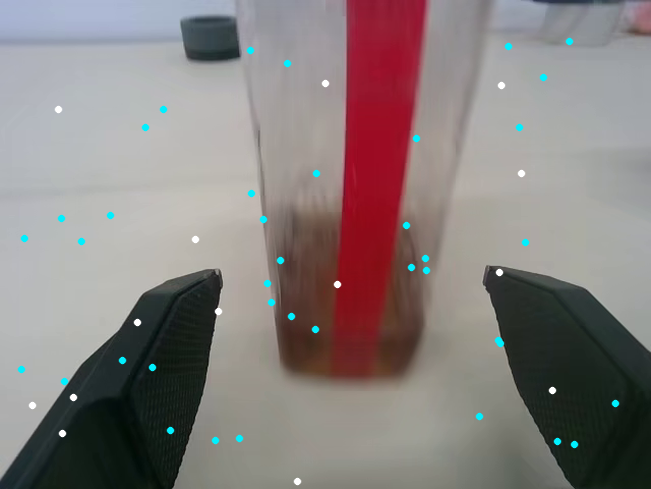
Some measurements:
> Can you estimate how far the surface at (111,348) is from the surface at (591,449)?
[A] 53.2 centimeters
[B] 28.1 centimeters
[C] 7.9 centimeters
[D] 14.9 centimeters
C
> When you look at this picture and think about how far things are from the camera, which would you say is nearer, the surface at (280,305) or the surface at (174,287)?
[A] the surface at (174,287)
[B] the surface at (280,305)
A
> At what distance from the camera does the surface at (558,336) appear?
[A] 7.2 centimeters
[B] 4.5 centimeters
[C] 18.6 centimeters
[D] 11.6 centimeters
A
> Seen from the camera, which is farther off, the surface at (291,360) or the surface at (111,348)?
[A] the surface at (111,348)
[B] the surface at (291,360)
B
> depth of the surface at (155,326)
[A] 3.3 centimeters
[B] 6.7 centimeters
B
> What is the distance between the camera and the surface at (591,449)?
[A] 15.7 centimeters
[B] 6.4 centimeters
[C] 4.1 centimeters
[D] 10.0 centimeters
B
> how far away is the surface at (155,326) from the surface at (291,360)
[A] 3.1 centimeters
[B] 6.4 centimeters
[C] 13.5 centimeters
B
